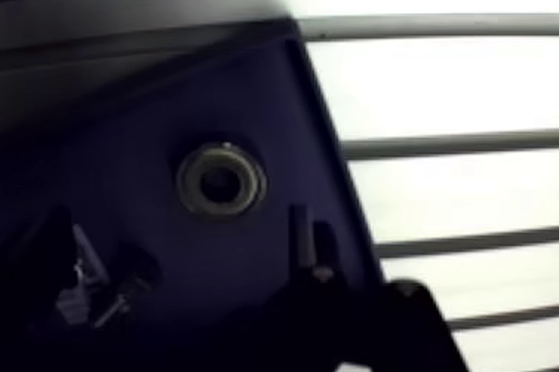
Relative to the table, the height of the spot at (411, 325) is 12.2 cm.
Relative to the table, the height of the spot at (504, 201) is 0.0 cm.
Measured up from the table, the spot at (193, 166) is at 1.7 cm.
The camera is 20.7 cm above the table.
